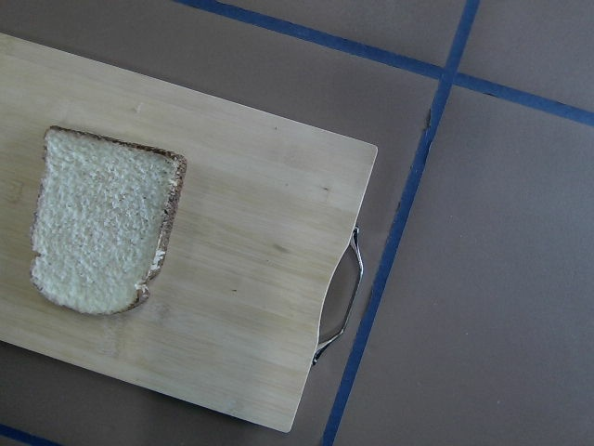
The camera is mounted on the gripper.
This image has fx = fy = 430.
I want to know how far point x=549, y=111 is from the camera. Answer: 33.9 centimeters
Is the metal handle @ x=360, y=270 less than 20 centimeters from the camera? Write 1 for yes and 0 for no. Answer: 0
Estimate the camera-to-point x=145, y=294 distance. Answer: 33.3 centimeters
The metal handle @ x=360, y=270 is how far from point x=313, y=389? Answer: 10.6 centimeters
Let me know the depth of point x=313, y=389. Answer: 35.4 centimeters
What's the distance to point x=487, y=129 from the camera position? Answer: 34.2 centimeters
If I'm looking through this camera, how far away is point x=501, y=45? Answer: 33.9 centimeters
